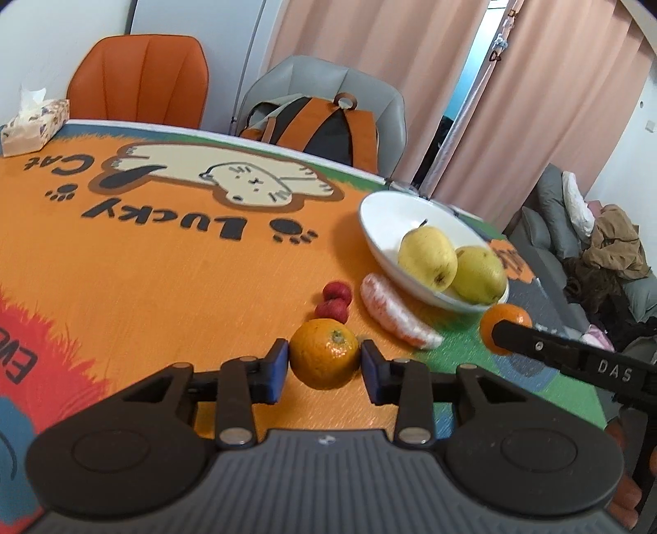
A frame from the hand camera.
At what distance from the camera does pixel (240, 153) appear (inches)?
17.1 inches

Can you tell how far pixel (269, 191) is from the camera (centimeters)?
37.6 centimeters

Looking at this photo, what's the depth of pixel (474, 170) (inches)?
63.0 inches

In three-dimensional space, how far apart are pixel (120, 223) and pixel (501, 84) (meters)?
1.808 meters

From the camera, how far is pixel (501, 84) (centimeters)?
122.3 centimeters

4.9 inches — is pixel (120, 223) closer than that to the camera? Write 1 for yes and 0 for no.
0

